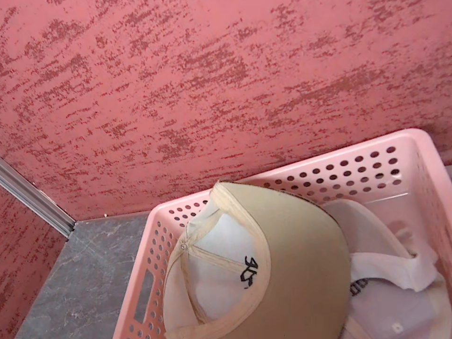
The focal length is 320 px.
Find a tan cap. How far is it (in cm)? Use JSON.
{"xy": [281, 262], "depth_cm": 34.0}
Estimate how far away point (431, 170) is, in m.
0.279
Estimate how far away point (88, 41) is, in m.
0.397
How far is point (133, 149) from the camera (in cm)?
53.3
